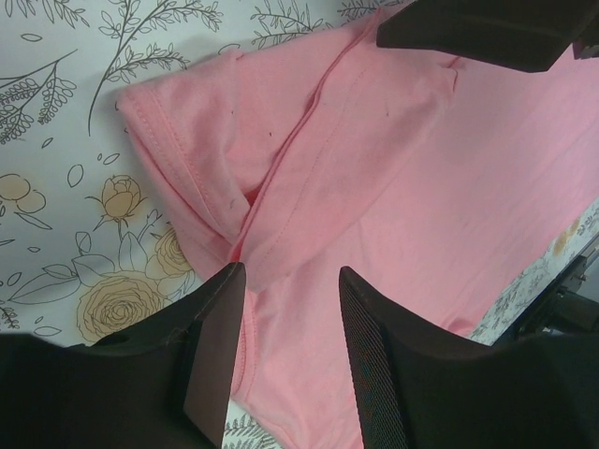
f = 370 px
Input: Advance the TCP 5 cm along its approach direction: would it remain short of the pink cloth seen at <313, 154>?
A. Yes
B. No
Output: A
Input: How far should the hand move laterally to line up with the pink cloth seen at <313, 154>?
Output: 1.2 cm right
